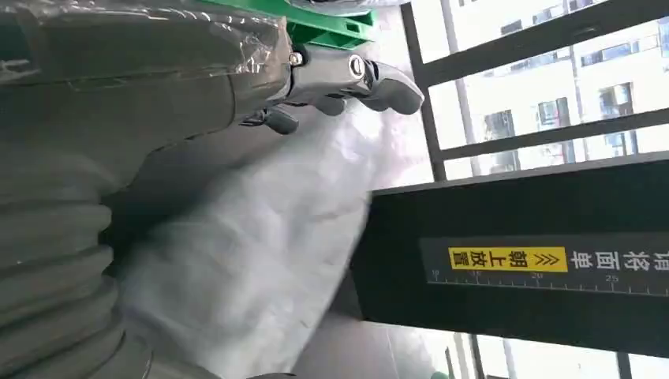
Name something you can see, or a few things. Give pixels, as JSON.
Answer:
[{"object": "parcel", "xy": [252, 237]}]

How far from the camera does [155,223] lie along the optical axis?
0.685 feet

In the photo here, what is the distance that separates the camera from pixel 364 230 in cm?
35.5

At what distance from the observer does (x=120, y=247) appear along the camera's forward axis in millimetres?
192

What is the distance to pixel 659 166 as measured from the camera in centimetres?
22.1
